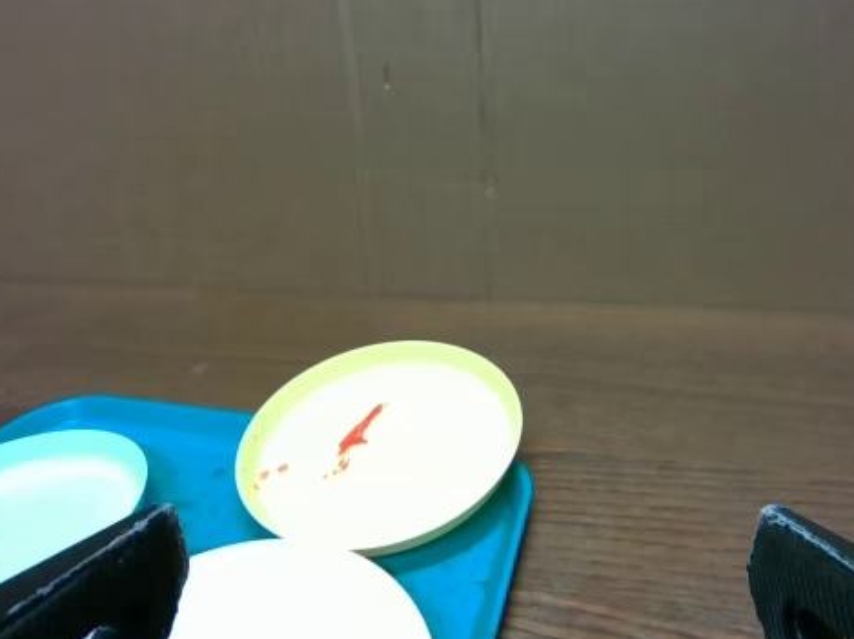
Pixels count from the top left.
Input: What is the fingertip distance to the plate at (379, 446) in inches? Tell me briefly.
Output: 12.4 in from the fingertips.
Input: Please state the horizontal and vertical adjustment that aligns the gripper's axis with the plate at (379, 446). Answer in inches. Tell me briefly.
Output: It's 2.3 in to the left and 6.8 in down.
